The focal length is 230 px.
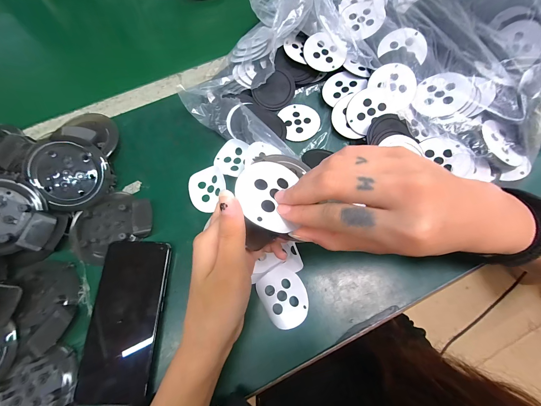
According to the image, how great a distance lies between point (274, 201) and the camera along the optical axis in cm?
17.2

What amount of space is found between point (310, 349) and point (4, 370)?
314 millimetres

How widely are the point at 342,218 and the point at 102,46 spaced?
2.877 ft

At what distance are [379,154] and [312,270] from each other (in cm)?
16.5

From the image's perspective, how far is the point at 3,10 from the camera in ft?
1.678

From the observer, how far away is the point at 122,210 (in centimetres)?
27.9

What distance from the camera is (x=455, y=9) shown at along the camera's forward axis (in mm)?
321

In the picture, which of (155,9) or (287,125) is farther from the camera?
(155,9)

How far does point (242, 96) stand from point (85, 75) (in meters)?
0.668

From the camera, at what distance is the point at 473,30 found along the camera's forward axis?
0.304 meters

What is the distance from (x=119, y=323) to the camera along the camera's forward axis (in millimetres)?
239

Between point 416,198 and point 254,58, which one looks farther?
point 254,58

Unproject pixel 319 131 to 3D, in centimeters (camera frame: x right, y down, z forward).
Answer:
(6.8, -10.0, 32.4)

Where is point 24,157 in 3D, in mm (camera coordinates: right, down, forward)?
(-288, -53, 271)

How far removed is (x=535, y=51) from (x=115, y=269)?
0.579 meters

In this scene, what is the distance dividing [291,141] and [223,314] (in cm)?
24.0

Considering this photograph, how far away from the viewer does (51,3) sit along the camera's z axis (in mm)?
534

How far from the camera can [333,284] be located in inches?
10.29

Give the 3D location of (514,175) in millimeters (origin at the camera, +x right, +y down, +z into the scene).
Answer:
(281, -32, 266)

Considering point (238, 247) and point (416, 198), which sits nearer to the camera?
point (416, 198)

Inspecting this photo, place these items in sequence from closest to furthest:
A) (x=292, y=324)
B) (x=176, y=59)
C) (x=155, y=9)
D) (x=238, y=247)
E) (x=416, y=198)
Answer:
1. (x=416, y=198)
2. (x=238, y=247)
3. (x=292, y=324)
4. (x=155, y=9)
5. (x=176, y=59)

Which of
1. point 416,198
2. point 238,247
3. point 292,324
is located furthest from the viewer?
point 292,324

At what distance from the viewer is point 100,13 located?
587 millimetres
